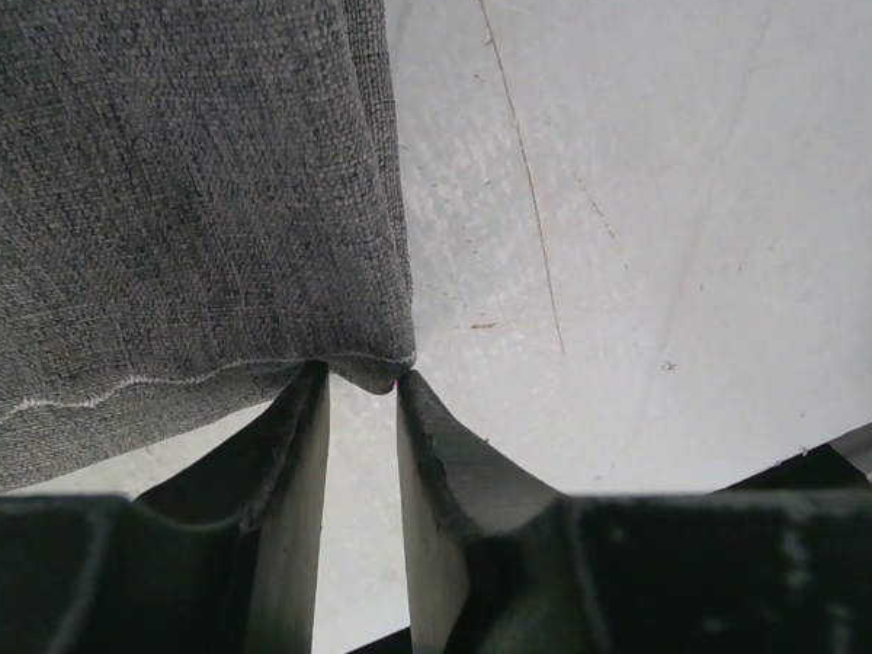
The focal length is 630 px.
The z-distance from the camera to the cloth @ 76,218 is 0.115 meters.
The side-to-side move that centers the gripper on the cloth @ 76,218 is 0.053 meters to the left.
